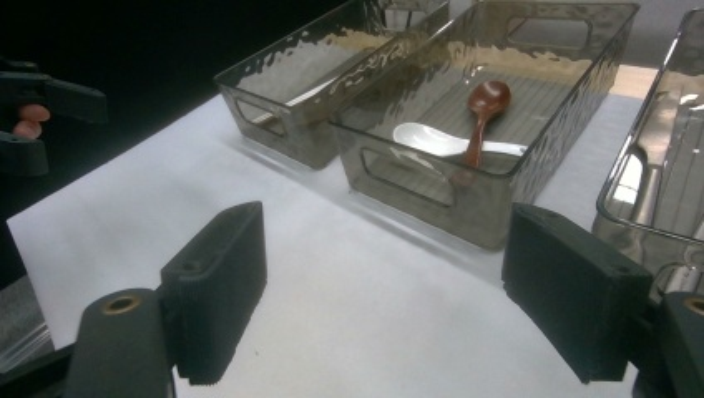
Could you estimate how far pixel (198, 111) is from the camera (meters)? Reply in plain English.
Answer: From where the picture was taken, pixel (198, 111) is about 0.531 meters away.
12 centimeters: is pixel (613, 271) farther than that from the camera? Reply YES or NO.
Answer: NO.
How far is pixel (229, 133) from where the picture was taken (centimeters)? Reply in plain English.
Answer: Relative to the camera, pixel (229, 133) sits at a depth of 46.8 centimeters.
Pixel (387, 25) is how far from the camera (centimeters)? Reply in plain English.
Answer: From the lens, pixel (387, 25) is about 52.1 centimeters away.
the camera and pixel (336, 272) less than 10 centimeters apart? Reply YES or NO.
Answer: NO.
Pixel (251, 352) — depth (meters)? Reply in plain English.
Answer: The camera sees pixel (251, 352) at a depth of 0.249 meters.
